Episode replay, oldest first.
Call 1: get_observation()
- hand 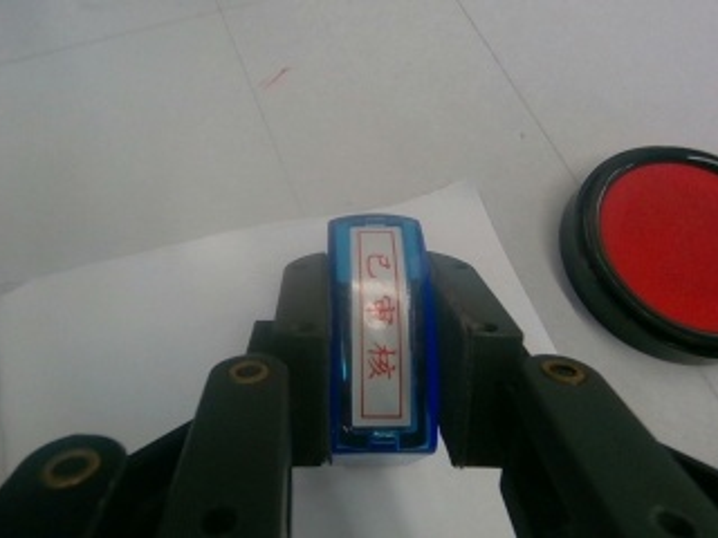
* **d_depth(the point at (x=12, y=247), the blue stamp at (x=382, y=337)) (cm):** 6.0
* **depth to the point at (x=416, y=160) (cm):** 16.9
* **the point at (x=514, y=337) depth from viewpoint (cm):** 7.4
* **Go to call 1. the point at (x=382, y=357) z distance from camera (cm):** 8.4
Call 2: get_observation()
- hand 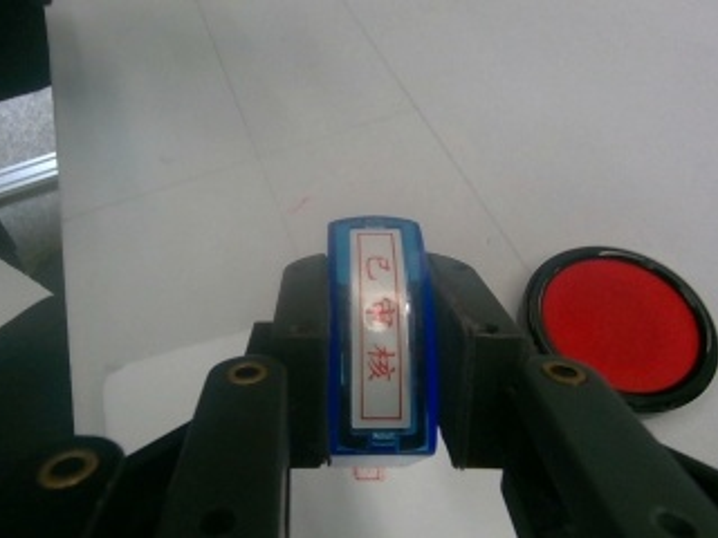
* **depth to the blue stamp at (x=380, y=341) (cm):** 8.0
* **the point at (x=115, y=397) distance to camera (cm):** 19.1
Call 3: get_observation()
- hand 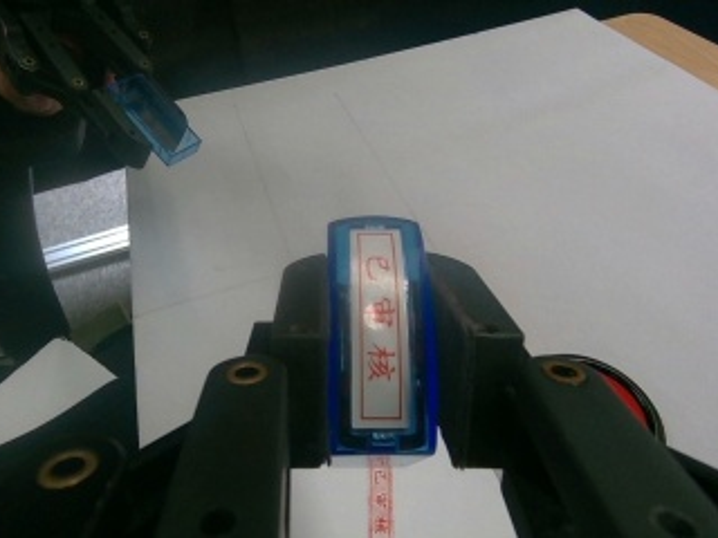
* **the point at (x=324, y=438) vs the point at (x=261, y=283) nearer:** point at (x=324, y=438)
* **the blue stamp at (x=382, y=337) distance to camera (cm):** 8.4
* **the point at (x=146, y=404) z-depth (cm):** 26.1
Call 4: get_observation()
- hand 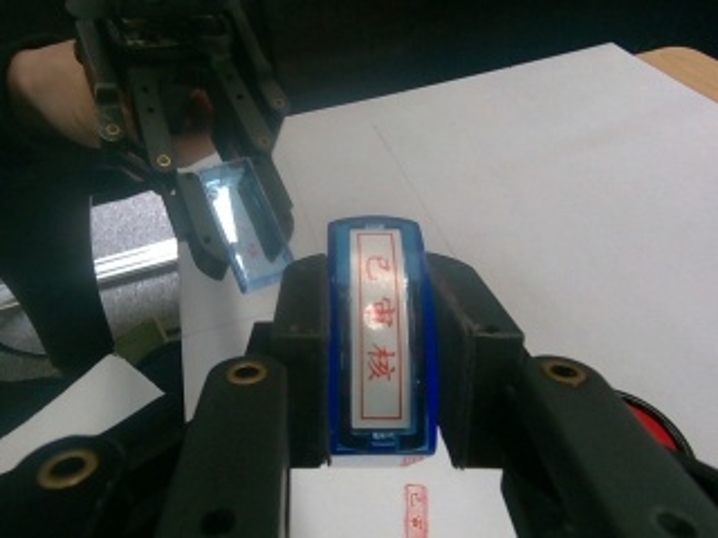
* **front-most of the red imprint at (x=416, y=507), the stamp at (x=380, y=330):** stamp
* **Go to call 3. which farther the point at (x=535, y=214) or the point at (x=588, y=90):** point at (x=588, y=90)
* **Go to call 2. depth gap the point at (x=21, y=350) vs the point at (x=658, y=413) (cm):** 3.8
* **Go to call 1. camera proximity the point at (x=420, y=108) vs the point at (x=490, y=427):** point at (x=490, y=427)
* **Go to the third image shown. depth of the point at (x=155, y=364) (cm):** 27.8
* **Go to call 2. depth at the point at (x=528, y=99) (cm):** 27.4
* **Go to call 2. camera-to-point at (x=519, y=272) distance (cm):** 21.8
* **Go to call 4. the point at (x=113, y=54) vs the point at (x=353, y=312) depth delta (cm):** 10.5
